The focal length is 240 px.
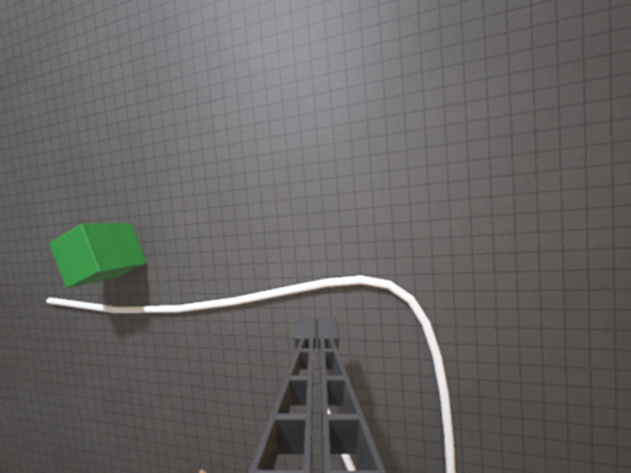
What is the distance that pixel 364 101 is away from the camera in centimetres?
13.7

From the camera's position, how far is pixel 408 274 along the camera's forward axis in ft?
0.45

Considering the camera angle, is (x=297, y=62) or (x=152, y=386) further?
(x=152, y=386)

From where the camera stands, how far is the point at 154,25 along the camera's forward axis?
16.6 centimetres

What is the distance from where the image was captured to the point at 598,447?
122mm

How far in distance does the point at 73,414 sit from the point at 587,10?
450 millimetres

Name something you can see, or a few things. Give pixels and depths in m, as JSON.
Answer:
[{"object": "block", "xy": [96, 253], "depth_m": 0.152}]

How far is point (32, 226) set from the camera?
0.681 feet

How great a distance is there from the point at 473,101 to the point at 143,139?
0.22 m

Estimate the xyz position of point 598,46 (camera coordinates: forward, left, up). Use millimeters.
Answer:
(111, -134, 90)

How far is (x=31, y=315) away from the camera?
0.709ft

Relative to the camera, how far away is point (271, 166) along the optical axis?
0.15 m

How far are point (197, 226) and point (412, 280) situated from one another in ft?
0.49

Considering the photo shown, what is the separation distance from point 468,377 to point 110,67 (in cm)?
32.2

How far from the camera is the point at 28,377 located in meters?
0.22

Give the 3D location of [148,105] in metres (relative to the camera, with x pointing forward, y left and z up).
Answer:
(0.171, 0.122, 0.096)

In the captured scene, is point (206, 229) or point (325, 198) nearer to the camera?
point (325, 198)
